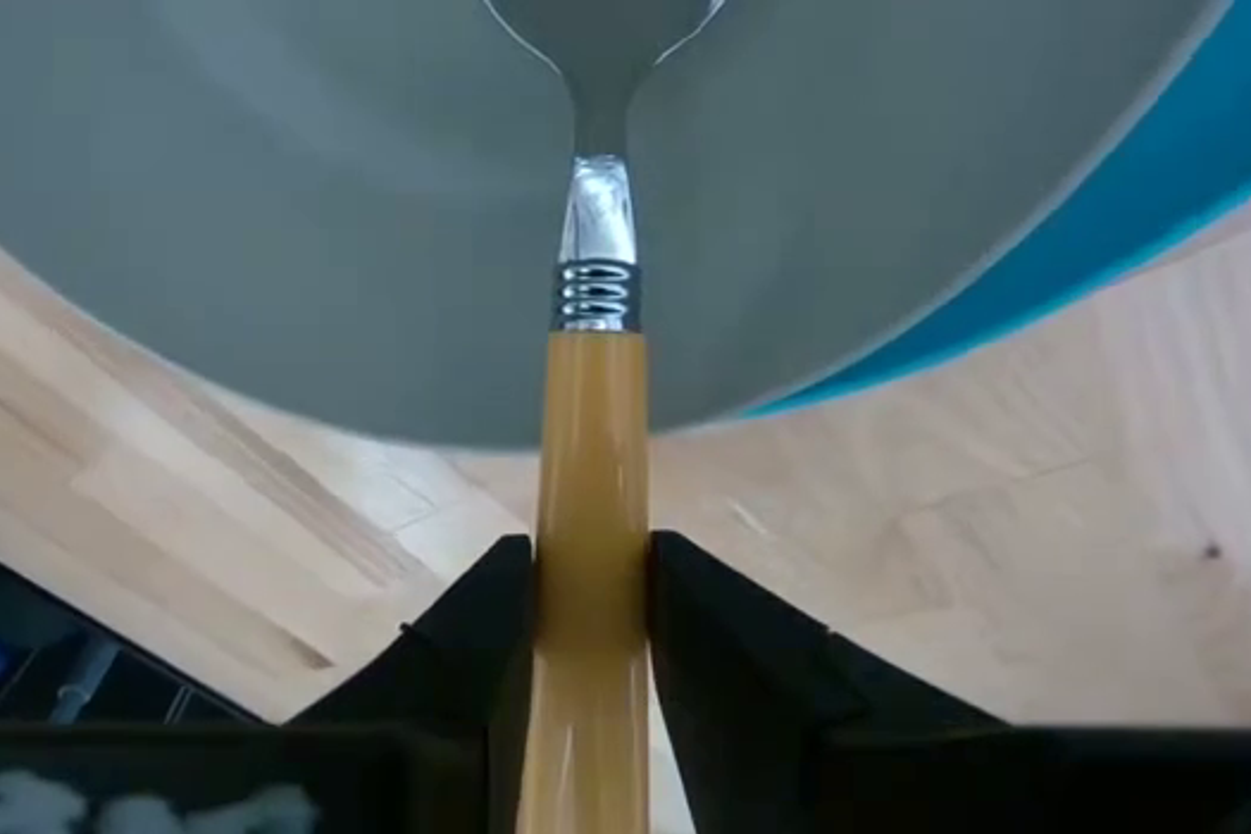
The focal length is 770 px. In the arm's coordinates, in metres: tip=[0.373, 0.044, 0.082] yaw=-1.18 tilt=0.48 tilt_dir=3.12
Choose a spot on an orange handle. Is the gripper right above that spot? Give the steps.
Orange handle: at (582, 820)
Going straight down, the gripper lands at: (588, 564)
Gap right in the picture ≈ 0.005 m
Gap up in the picture ≈ -0.007 m
Picture right, in the arm's axes = (cos(yaw), sin(yaw)) = (cos(-1.18), sin(-1.18)) = (0.381, -0.925)
Picture up, in the arm's axes = (-sin(yaw), cos(yaw)) = (0.925, 0.381)
Move = gap right * picture right + gap up * picture up = 0.005 * (0.381, -0.925) + (-0.007) * (0.925, 0.381) = (-0.005, -0.007) m
New position = tip + move = (0.373, 0.044) + (-0.005, -0.007) = (0.368, 0.037) m
Distance to move = sqrt((-0.005)^2 + (-0.007)^2) = 0.009 m
Lined up (within 0.02 m)? 0.009 < 0.02, so yes
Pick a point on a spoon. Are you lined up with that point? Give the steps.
Spoon: at (601, 39)
Going straight down, the gripper lands at: (588, 564)
Gap right in the picture ≈ -0.011 m
Gap up in the picture ≈ 0.047 m
Picture right, in the arm's axes = (cos(yaw), sin(yaw)) = (cos(-1.18), sin(-1.18)) = (0.381, -0.925)
Picture up, in the arm's axes = (-sin(yaw), cos(yaw)) = (0.925, 0.381)
Move = gap right * picture right + gap up * picture up = -0.011 * (0.381, -0.925) + 0.047 * (0.925, 0.381) = (0.039, 0.028) m
New position = tip + move = (0.373, 0.044) + (0.039, 0.028) = (0.412, 0.072) m
Distance to move = sqrt(0.039^2 + 0.028^2) = 0.048 m
Lined up (within 0.02 m)? 0.048 >= 0.02, so no
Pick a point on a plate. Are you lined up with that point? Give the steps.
Plate: at (263, 167)
Going straight down, the gripper lands at: (588, 564)
Gap right in the picture ≈ -0.068 m
Gap up in the picture ≈ 0.026 m
Picture right, in the arm's axes = (cos(yaw), sin(yaw)) = (cos(-1.18), sin(-1.18)) = (0.381, -0.925)
Picture up, in the arm's axes = (-sin(yaw), cos(yaw)) = (0.925, 0.381)
Move = gap right * picture right + gap up * picture up = -0.068 * (0.381, -0.925) + 0.026 * (0.925, 0.381) = (-0.002, 0.073) m
New position = tip + move = (0.373, 0.044) + (-0.002, 0.073) = (0.371, 0.117) m
Distance to move = sqrt((-0.002)^2 + 0.073^2) = 0.073 m
Lined up (within 0.02 m)? 0.073 >= 0.02, so no
